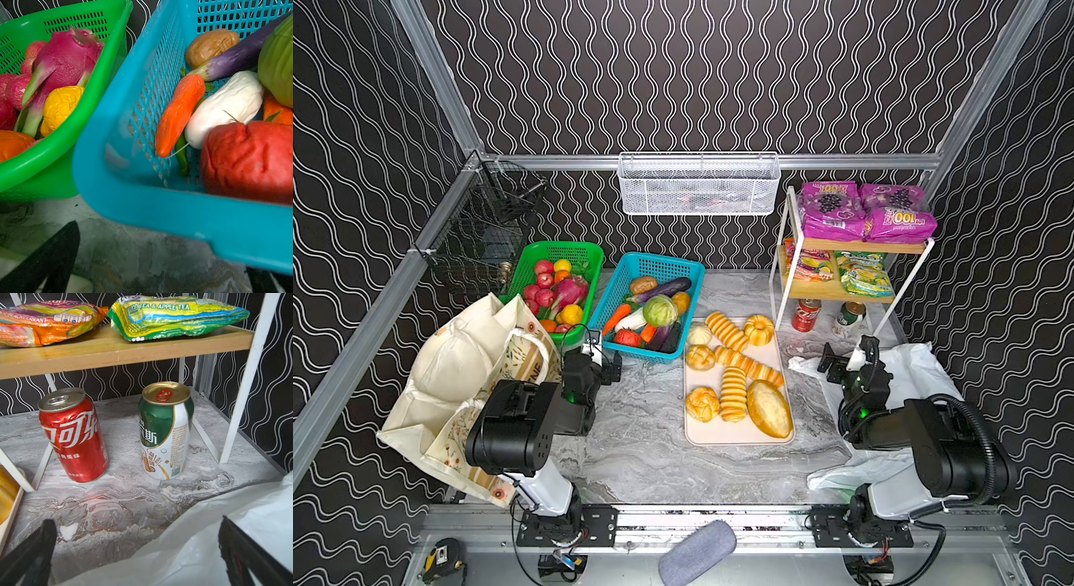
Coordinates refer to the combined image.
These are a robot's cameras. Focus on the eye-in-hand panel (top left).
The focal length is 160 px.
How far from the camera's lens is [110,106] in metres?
0.10

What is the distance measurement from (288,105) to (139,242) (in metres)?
0.18

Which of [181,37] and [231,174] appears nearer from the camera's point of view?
[231,174]

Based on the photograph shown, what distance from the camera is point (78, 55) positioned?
0.21 meters

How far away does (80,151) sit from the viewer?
0.277ft

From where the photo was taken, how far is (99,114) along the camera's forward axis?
97 millimetres

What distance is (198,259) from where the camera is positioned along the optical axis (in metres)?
0.13

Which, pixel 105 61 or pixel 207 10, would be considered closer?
pixel 105 61

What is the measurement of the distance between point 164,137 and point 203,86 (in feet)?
0.28

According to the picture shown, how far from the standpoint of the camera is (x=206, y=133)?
142 millimetres

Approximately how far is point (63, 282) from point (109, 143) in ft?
0.22

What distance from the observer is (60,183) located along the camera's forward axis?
0.494 ft

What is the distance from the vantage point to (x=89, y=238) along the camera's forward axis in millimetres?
160

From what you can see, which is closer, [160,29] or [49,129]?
[160,29]

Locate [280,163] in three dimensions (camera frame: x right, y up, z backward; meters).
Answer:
(0.076, -0.009, -0.088)

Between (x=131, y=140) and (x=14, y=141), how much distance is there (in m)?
0.13

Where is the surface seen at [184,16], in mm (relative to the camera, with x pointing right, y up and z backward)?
(63, 199, -253)
